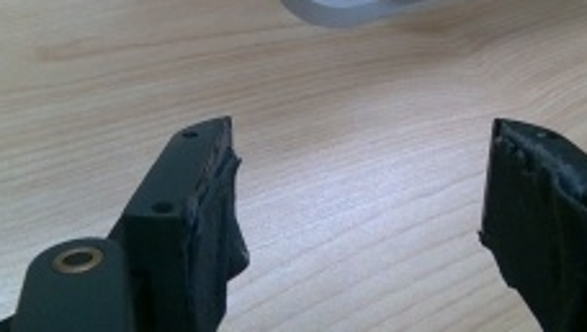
Compute the depth of the spot at [1, 199] in camera coordinates.
(A) 24.4 cm
(B) 17.1 cm
B
Now find how far the spot at [444, 83] is from the spot at [6, 63].
(A) 25.1 cm
(B) 11.1 cm
(C) 16.7 cm
C
How far do you reckon the spot at [580, 3] is from the spot at [73, 14]?
(A) 24.1 cm
(B) 39.2 cm
A
Quick one: the spot at [73, 14] or the spot at [580, 3], which is farther out from the camera?
(A) the spot at [73, 14]
(B) the spot at [580, 3]
B
Who is nearer to the camera, the spot at [444, 83] or the spot at [511, 297]?
(A) the spot at [444, 83]
(B) the spot at [511, 297]
B
Need depth of the spot at [343, 176] from the camera.
(A) 20.2 cm
(B) 11.0 cm
A
What's the depth of the spot at [6, 63] in this frame?
(A) 4.0 cm
(B) 11.3 cm
(C) 6.7 cm
(D) 19.1 cm
D
